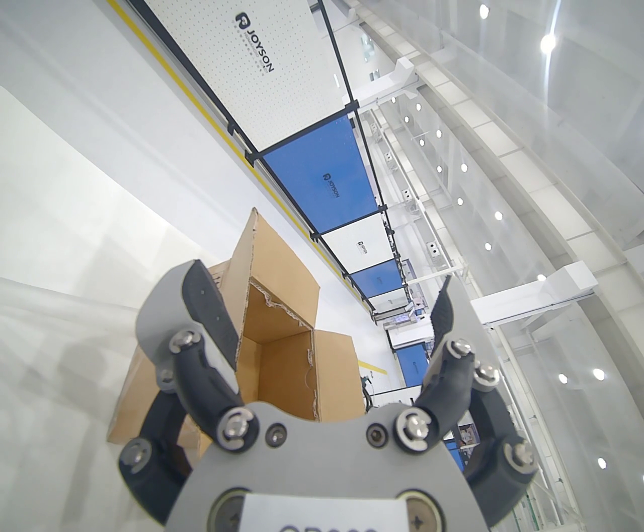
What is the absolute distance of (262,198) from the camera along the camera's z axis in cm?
222.4

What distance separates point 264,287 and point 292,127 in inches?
80.01

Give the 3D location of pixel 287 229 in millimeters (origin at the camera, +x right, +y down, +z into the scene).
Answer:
(-410, -386, 2539)

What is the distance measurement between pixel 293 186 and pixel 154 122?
1.42 meters

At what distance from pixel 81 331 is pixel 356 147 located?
246.7 cm

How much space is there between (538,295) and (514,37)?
4.65 metres

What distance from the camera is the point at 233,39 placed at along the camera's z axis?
149.7 centimetres

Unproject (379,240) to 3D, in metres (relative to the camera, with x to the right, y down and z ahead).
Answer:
(0.766, -0.370, 3.438)

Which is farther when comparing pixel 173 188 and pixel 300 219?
pixel 300 219

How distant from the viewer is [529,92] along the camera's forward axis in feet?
12.42

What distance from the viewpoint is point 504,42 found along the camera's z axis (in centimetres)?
372.0

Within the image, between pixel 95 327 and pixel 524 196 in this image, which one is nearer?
pixel 95 327

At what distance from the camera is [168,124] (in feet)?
4.51

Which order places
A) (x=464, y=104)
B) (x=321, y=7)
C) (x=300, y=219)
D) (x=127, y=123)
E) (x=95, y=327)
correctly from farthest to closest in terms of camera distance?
(x=464, y=104) → (x=300, y=219) → (x=321, y=7) → (x=127, y=123) → (x=95, y=327)

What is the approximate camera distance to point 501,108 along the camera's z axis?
4.46m

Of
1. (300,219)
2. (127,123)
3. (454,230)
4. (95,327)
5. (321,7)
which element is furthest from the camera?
(454,230)

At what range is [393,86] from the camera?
17.568ft

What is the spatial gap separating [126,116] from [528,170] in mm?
5910

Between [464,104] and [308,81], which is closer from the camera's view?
[308,81]

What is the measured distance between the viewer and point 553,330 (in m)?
4.91

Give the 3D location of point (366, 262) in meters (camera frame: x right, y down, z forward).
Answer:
(0.642, -0.060, 3.812)

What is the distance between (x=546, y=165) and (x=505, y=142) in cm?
88.2

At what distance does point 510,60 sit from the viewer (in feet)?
12.47
